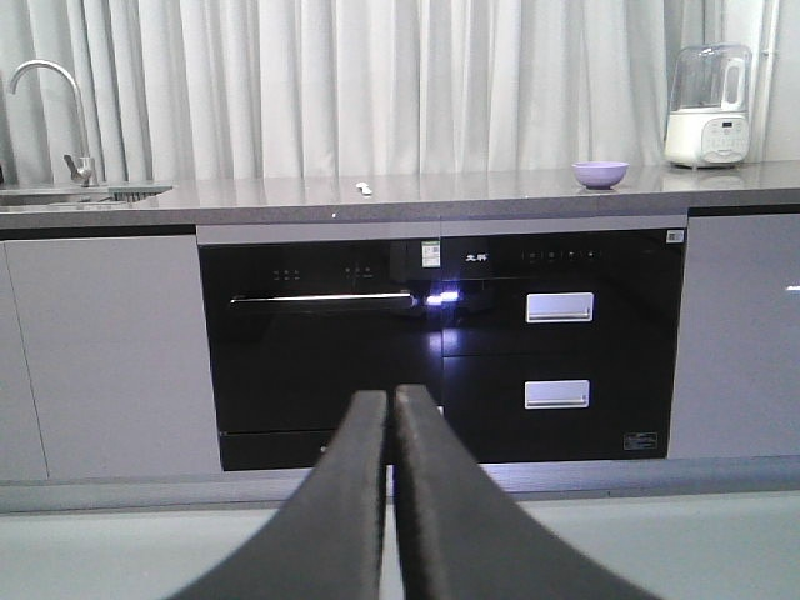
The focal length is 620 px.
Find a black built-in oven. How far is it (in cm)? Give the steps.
Pixel: (313, 351)
Opposite edges: (211, 360), (675, 342)
Size in the image = sqrt((675 - 211)**2 + (360 - 342)**2) = 464 px
Actual size ~ 115.8 cm
Depth = focal length * actual size / size in the image = 620 * 115.8 / 464 = 154.7 cm
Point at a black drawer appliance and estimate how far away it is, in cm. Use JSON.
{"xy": [559, 338], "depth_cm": 155.1}
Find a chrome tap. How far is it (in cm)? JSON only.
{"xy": [85, 166], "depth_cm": 189.7}
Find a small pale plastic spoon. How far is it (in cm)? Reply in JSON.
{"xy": [364, 189], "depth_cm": 164.9}
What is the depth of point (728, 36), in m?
1.933
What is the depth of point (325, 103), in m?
2.004
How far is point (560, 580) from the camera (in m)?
0.061
